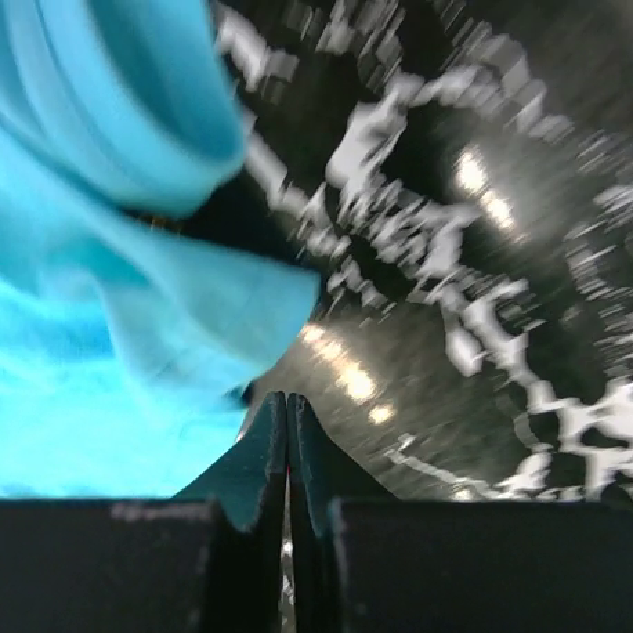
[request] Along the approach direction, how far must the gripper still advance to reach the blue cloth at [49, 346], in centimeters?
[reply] Something like 2.0 cm.
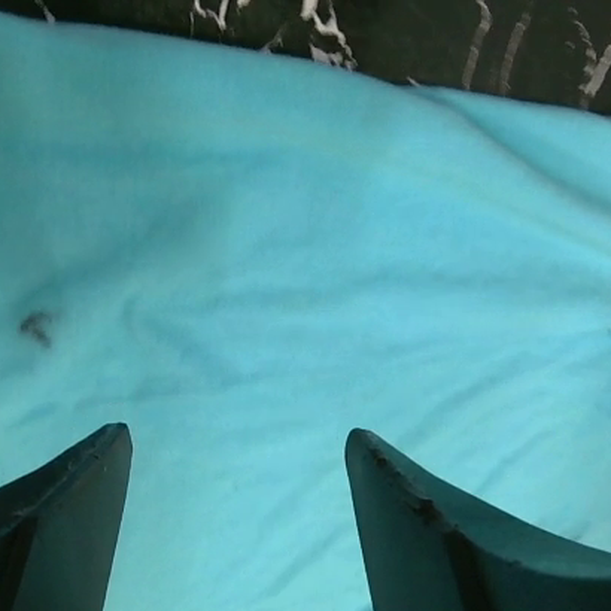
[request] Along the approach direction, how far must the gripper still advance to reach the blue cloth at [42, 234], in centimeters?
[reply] Something like 5.1 cm.
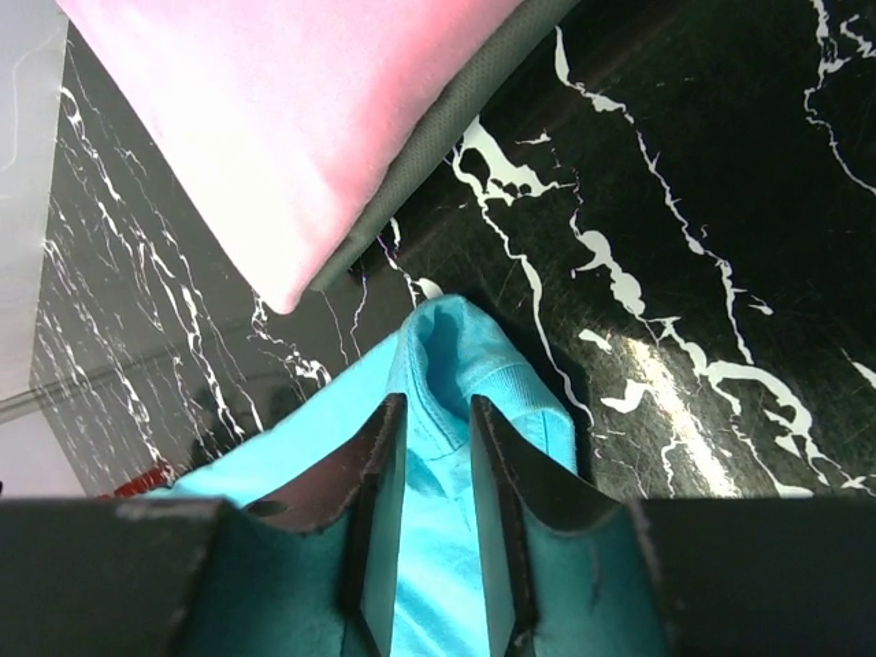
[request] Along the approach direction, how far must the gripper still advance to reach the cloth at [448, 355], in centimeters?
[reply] Something like 3.4 cm.
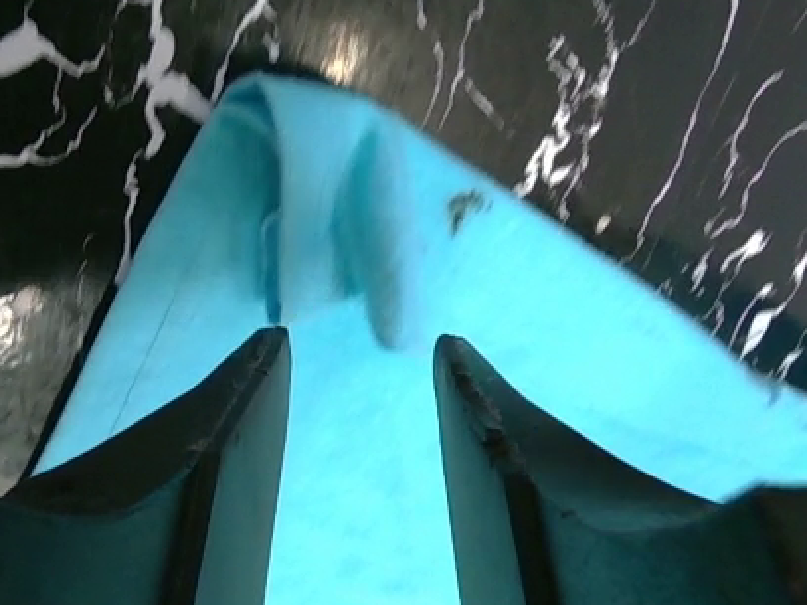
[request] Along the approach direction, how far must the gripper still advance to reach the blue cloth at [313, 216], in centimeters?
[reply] Something like 2.9 cm.
